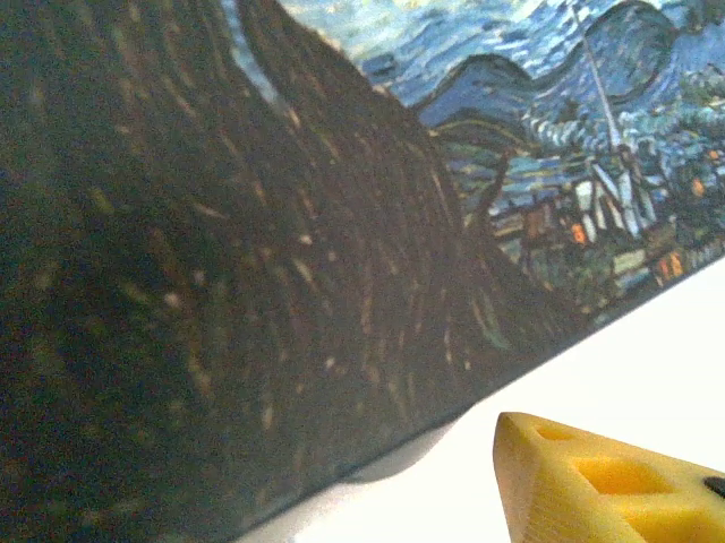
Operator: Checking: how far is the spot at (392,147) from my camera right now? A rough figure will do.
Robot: 48 millimeters.
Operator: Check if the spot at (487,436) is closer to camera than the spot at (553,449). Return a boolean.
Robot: False
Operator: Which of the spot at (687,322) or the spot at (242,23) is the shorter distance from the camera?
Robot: The spot at (242,23).
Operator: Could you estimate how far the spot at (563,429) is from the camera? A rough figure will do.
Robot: 81 millimeters.
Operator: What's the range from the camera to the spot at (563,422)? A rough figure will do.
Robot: 159 millimeters.
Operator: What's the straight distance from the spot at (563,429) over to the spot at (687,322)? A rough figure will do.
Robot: 172 millimeters.
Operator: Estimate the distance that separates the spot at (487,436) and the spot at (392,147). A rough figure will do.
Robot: 120 millimeters.
